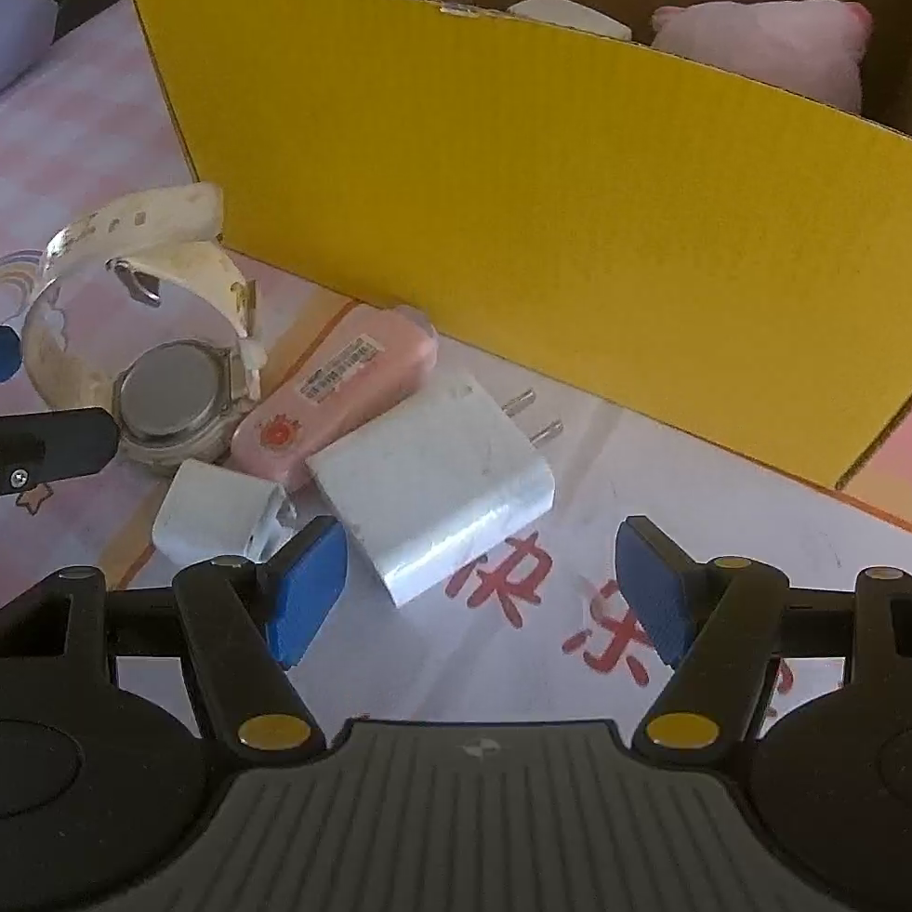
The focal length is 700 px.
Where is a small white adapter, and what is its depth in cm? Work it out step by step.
Location: (441, 478)
Edges: (401, 402), (496, 543)
Span in the image = √((496 − 401)² + (543 − 402)²) = 170 px
True span ≈ 4.5 cm
Depth = focal length × true span / span in the image = 700 × 4.5 / 170 = 18.5 cm
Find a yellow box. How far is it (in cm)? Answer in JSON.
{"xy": [750, 264], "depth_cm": 14.4}
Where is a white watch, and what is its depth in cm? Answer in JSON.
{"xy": [177, 403], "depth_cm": 19.8}
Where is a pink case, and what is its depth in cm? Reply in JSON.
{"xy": [373, 361], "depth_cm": 20.6}
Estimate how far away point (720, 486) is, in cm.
19.5
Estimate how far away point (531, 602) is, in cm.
17.8
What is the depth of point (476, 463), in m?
0.173
